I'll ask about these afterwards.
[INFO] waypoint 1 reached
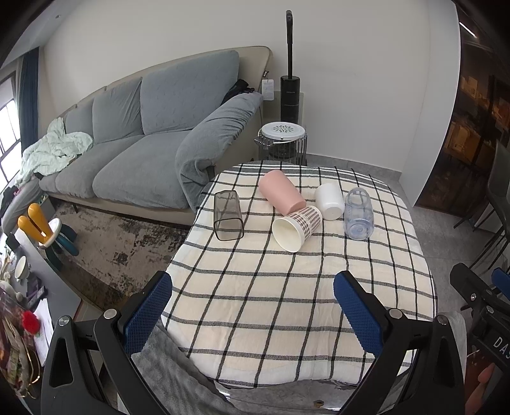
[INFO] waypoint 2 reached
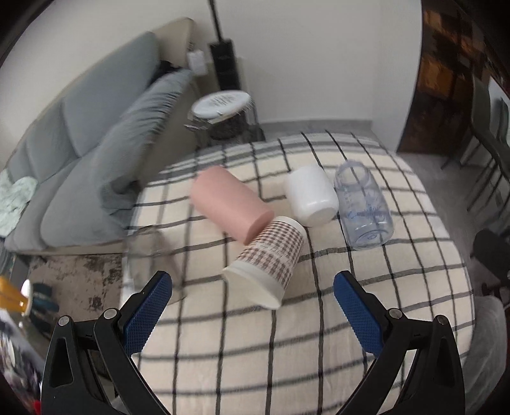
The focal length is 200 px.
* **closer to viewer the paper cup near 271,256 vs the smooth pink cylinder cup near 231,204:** The paper cup.
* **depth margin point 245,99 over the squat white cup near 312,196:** 26.7cm.
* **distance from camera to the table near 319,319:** 20.1cm.
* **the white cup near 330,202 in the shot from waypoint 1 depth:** 40.4cm.
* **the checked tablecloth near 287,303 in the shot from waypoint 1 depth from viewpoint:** 31.3cm.
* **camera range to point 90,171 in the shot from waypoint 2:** 33.1cm.
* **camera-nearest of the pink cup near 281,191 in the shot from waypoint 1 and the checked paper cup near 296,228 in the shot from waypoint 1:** The checked paper cup.
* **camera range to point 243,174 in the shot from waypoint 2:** 35.7cm.
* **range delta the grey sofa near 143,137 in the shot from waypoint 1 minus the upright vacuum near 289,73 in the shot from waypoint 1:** 26.9cm.
